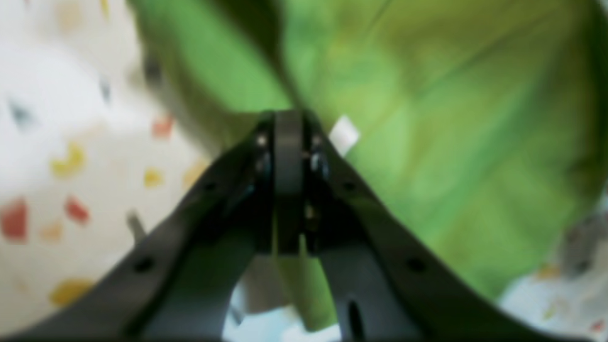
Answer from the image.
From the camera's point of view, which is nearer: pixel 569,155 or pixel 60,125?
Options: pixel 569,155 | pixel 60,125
pixel 60,125
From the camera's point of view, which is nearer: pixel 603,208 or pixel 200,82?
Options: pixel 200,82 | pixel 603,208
pixel 200,82
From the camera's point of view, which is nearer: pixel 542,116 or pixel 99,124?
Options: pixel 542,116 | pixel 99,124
pixel 99,124
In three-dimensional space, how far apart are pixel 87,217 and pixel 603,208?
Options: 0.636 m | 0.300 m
0.300 m
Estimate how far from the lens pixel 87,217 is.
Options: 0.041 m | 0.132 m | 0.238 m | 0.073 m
0.132 m
